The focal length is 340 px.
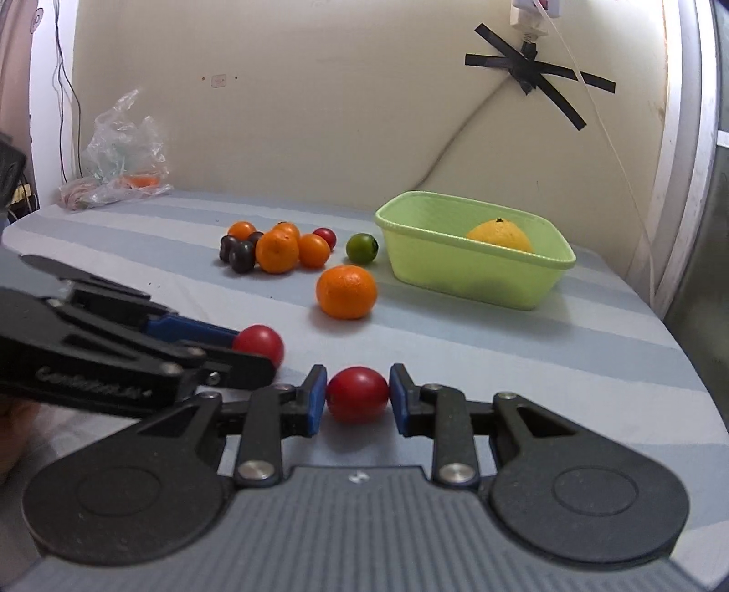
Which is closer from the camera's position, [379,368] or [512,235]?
[379,368]

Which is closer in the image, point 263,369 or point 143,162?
point 263,369

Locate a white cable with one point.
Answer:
(606, 137)

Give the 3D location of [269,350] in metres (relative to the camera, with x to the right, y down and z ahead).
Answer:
(-0.045, 0.031, 0.173)

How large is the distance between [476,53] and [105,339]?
531mm

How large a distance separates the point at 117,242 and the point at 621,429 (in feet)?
1.727

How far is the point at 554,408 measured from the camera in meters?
0.168

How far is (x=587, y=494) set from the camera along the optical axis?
42 millimetres

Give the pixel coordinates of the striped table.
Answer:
(569, 346)

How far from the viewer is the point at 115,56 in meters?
0.509

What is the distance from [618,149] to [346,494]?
0.579m

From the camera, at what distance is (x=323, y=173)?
538 mm

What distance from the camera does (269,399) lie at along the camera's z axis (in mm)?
90

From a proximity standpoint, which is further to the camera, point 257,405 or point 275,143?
point 275,143

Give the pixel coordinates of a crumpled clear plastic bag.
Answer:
(120, 157)

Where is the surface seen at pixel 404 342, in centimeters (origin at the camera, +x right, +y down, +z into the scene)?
(3.3, 3.3, 22.1)

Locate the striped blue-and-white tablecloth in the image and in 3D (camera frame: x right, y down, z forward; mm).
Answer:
[524, 346], at (121, 39, 221)

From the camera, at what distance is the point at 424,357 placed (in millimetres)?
208

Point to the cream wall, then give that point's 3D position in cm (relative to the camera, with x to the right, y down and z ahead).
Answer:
(318,114), at (-5.8, -28.5, 49.2)

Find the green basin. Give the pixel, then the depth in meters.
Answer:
(474,269), 0.254 meters

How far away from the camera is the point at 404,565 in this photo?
0.116 feet

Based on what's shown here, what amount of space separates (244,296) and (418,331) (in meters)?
0.136

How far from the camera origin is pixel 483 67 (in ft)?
1.274
